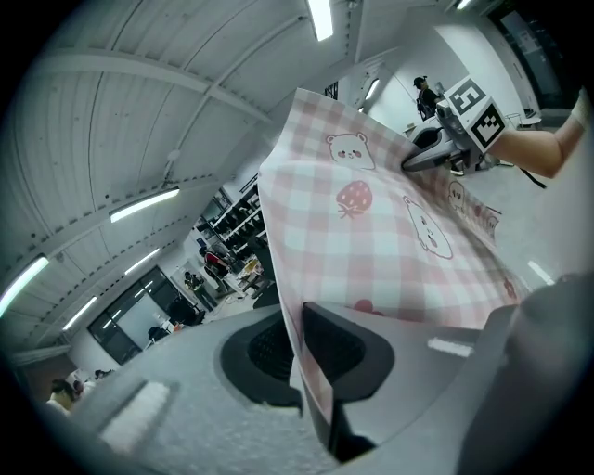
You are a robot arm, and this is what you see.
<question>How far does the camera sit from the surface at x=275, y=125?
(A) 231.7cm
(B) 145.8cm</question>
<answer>(A)</answer>
